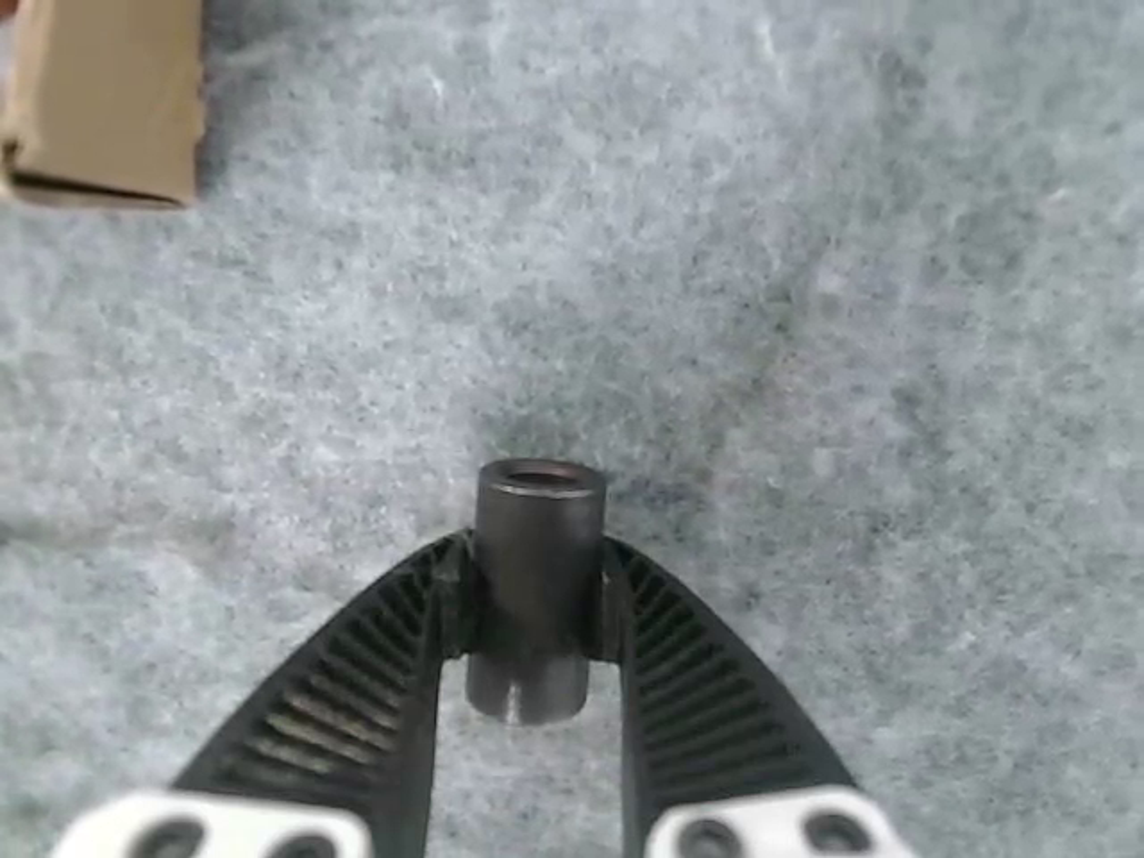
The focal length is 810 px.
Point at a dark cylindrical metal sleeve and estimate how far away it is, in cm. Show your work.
Position in the image: (538, 537)
Edges: (525, 722), (543, 460)
Size in pixels = sqrt((543 - 525)^2 + (722 - 460)^2) = 263 px
Real size ≈ 3.8 cm
Distance from the camera = focal length * real size / size in pixels = 810 * 3.8 / 263 = 11.7 cm
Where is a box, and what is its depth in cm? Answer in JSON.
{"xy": [100, 111], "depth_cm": 10.0}
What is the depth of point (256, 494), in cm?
13.3
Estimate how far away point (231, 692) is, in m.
0.139
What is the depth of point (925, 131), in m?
0.120
